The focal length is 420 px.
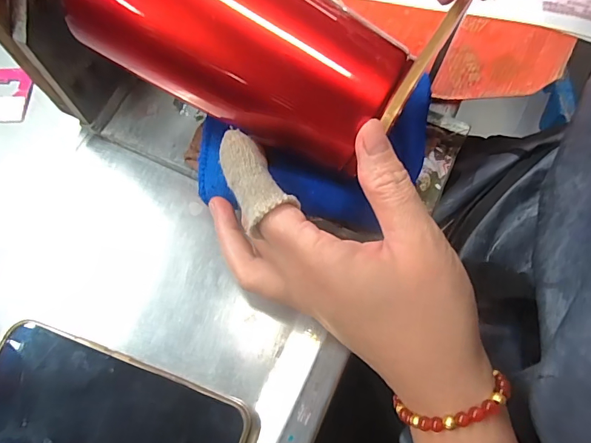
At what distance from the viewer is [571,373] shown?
172 millimetres

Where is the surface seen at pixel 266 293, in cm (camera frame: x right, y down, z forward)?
(-1.6, 3.9, 22.5)

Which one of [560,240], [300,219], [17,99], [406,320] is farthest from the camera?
[17,99]

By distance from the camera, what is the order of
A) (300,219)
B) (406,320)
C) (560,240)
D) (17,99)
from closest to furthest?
(406,320), (300,219), (560,240), (17,99)

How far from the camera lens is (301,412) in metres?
0.243

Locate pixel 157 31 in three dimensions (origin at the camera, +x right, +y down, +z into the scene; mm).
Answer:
(-67, -92, 209)

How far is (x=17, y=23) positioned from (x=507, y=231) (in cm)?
33.8

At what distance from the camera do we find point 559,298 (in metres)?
0.235

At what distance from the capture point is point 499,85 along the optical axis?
323 mm

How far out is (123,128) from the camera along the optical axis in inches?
11.82

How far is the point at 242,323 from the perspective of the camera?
0.875 ft

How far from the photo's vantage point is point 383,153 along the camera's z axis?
0.632 feet

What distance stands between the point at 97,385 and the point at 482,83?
0.336m

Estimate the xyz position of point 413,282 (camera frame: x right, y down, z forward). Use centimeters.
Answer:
(5.0, 2.6, 17.9)

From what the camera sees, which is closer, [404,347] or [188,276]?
[404,347]

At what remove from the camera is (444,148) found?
0.290 meters

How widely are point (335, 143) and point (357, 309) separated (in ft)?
0.290

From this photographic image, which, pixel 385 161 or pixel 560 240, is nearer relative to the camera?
pixel 385 161

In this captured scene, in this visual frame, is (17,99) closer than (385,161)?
No

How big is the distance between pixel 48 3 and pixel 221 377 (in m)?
0.234

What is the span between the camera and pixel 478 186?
347mm

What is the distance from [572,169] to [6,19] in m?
0.337

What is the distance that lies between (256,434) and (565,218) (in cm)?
23.0
